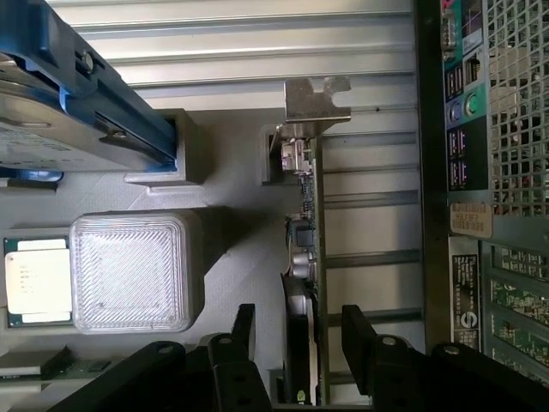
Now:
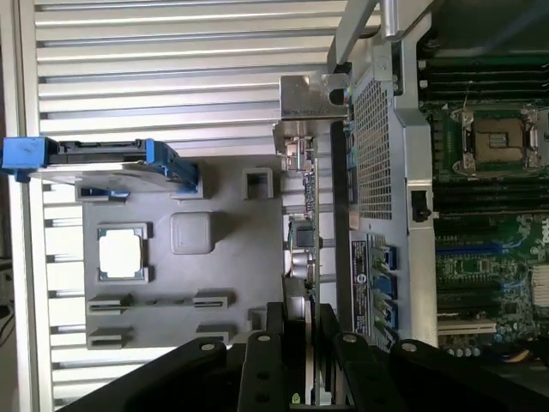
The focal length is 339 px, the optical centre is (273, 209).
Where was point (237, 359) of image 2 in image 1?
on the gripper
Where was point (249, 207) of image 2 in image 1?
[271, 197]
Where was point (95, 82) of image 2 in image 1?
out of view
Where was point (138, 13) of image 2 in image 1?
out of view
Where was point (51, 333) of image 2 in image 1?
out of view
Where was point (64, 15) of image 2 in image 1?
out of view
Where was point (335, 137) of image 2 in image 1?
[425, 72]
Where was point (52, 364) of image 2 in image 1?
out of view
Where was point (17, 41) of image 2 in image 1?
out of view
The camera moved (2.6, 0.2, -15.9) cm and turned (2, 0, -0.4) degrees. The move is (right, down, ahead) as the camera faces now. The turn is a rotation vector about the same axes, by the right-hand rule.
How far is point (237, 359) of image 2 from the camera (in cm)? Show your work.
Match in image 1: it moves with the camera, so can't triangulate
Depth ≈ 10.1 cm
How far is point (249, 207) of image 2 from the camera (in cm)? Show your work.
Match in image 1: (271, 197)
Lens distortion: small
Corrected for the turn = (271, 197) rotated by (-2, 0, 0.4) degrees = (271, 209)
Parallax in x = 271 - 249 = 22 px
Pixels from centre = 271 - 273 = -2 px
Depth = (focal length · move right - pixels from centre · move ahead) / parallax = (339 · 2.6 - (-2) · (-15.9)) / 22 = (881.4 - 31.8) / 22 = 849.6 / 22 = 38.6 cm
